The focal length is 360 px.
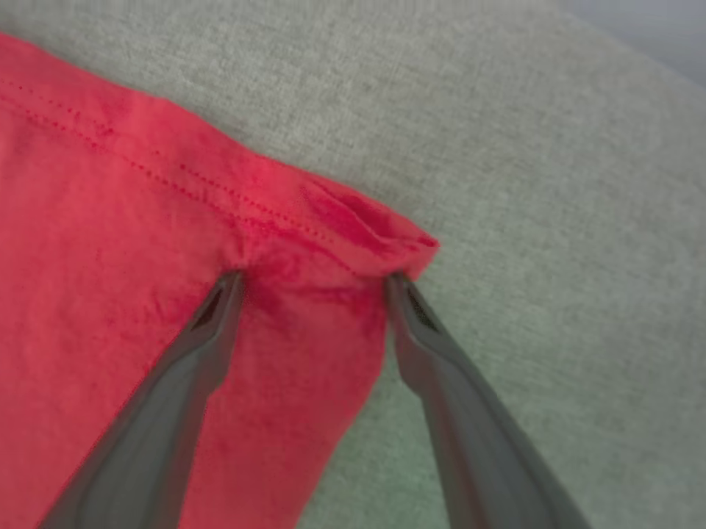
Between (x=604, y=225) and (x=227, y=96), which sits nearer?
(x=227, y=96)

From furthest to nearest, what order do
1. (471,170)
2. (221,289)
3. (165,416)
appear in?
1. (471,170)
2. (221,289)
3. (165,416)

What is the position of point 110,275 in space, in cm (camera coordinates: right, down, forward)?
(-7.8, 0.4, 10.6)

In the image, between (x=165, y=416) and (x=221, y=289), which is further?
(x=221, y=289)

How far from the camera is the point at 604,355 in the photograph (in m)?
0.128

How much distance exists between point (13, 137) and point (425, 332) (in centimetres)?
13.9

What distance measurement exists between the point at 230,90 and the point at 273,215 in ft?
0.137

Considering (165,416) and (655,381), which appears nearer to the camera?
(165,416)

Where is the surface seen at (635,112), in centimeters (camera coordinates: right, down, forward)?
(9.8, -5.3, 13.2)

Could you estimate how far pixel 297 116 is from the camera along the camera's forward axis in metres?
0.110

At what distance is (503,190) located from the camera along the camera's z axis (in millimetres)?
122

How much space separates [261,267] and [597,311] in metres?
0.112

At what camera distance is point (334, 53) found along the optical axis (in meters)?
0.114

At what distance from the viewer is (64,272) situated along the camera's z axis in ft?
0.340

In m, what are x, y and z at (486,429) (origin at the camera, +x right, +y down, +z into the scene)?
(0.023, 0.029, 0.066)

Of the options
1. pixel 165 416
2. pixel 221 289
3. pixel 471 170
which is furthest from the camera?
pixel 471 170

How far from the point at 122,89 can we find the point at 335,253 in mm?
85

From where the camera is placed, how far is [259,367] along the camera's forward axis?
112mm

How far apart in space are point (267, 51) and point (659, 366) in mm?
168

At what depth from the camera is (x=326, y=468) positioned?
11.3 cm

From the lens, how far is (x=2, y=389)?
0.324 ft

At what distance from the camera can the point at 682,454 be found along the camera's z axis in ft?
0.443

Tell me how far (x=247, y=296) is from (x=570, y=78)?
13.1cm
